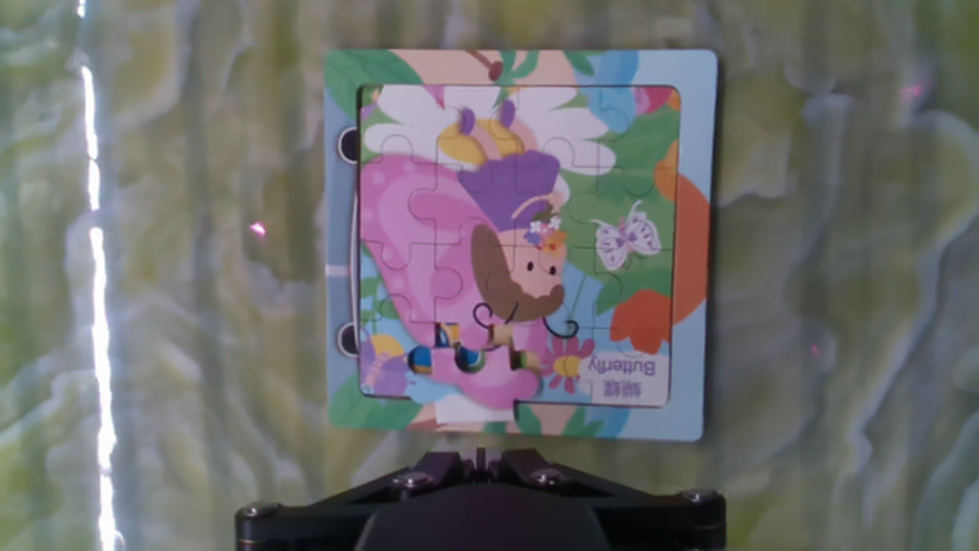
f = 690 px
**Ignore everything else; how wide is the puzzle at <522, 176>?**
roughly 146 millimeters

